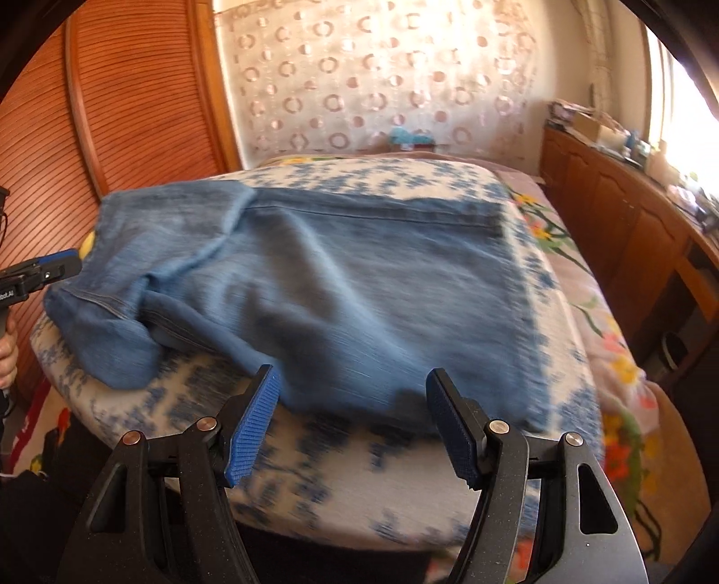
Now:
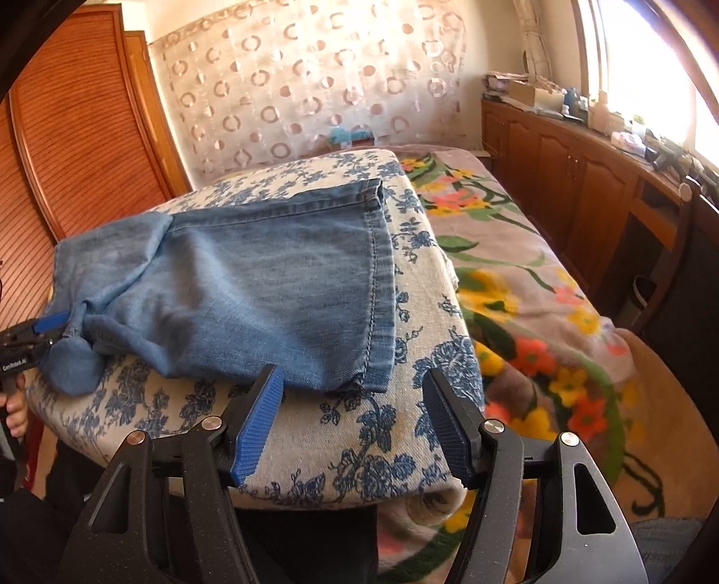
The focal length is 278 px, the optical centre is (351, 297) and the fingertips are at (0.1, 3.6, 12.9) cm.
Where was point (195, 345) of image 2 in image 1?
[330, 365]
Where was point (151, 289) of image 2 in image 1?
[236, 273]
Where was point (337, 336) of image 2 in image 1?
[498, 378]
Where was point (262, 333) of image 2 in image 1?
[413, 361]
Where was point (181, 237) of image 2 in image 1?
[272, 218]
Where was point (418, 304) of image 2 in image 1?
[555, 349]
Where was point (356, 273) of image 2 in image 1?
[499, 307]
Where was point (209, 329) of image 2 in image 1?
[348, 346]
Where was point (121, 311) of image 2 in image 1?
[194, 294]
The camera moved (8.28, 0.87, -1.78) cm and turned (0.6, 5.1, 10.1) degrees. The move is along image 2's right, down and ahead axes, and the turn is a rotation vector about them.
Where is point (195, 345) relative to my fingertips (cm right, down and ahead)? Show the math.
Match in image 1: (330, 365)
Lens distortion: too large to triangulate
Depth: about 14.5 cm
Right of the camera: about -9.3 cm
Down from the camera: about 2.8 cm
Offset = (right, down, depth) - fingertips = (-9.3, 2.8, 14.5) - (0.1, 3.6, 12.9) = (-9.4, -0.8, 1.6) cm
Between the fingers? no
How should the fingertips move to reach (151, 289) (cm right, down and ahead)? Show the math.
Match in image 1: (236, 273)
Lens distortion: too large to triangulate
Depth: about 21.9 cm
Right of the camera: about -19.5 cm
Down from the camera: about -0.9 cm
Offset = (right, down, depth) - fingertips = (-19.5, -0.9, 21.9) - (0.1, 3.6, 12.9) = (-19.6, -4.5, 9.0) cm
Between the fingers? no
